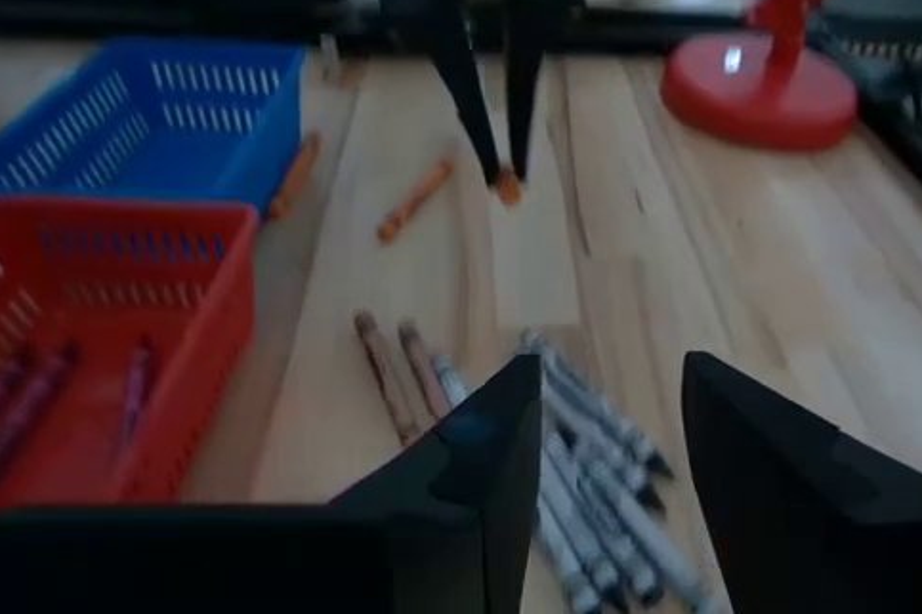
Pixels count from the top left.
Going by the picture, should the red tray @ (90, 271) be shifted left or right to make it more off-centre?
left

A hand reaching in from which edge of the photo is less likely to knock the red tray @ (90, 271), left or right?
right

Which edge of the crayon @ (365, 325), right or left as the camera sees it, should a person grab to hold it at the end nearest the gripper?
right

